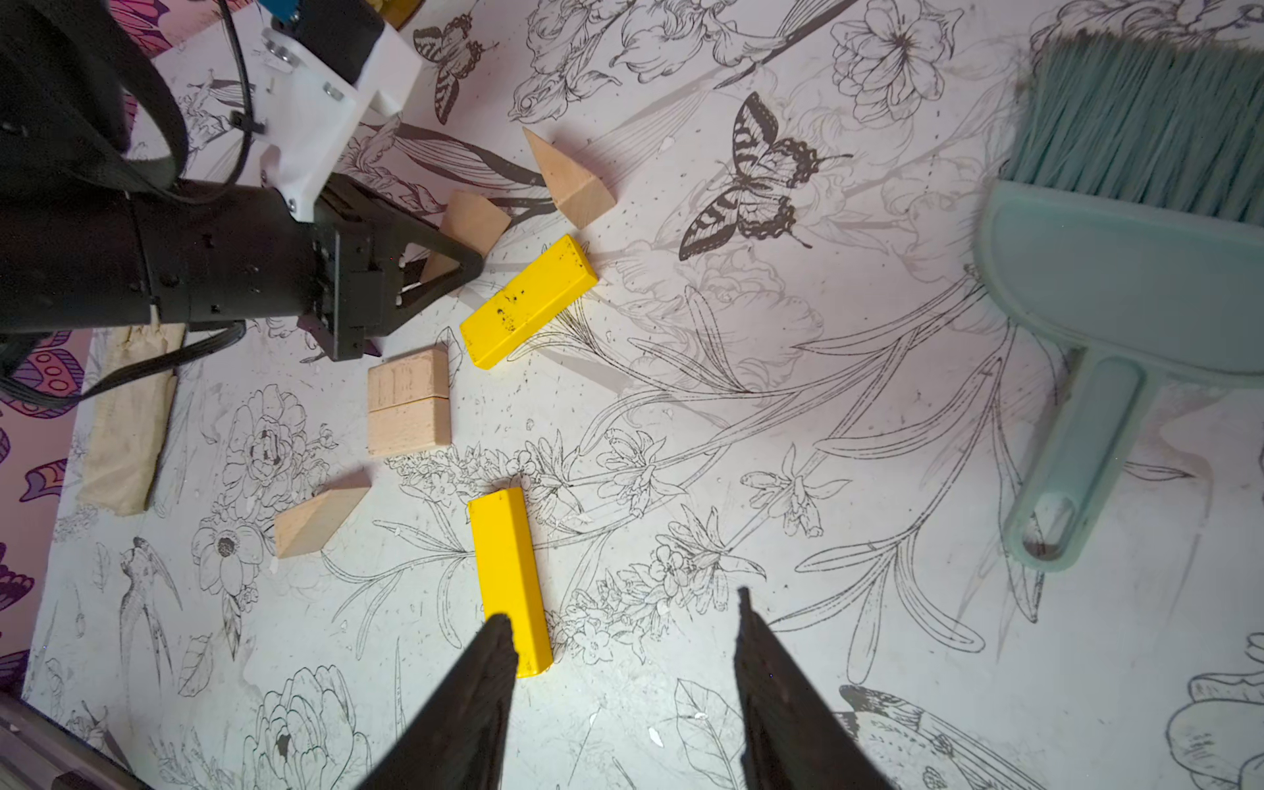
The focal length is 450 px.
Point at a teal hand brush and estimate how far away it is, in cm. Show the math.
Location: (1121, 234)
Endpoints: (1119, 38), (1119, 473)
Size in pixels = 473 - 38 = 435 px
Actual size ≈ 15.9 cm
Depth = focal length × actual size / size in pixels = 450 × 15.9 / 435 = 16.4 cm
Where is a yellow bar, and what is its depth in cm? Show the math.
Location: (498, 511)
Endpoints: (480, 589), (537, 579)
Size in pixels = √((537 - 480)² + (589 - 579)²) = 58 px
Actual size ≈ 3.3 cm
Depth = focal length × actual size / size in pixels = 450 × 3.3 / 58 = 25.6 cm
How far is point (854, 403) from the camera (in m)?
0.20
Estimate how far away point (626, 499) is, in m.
0.24
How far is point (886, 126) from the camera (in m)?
0.21
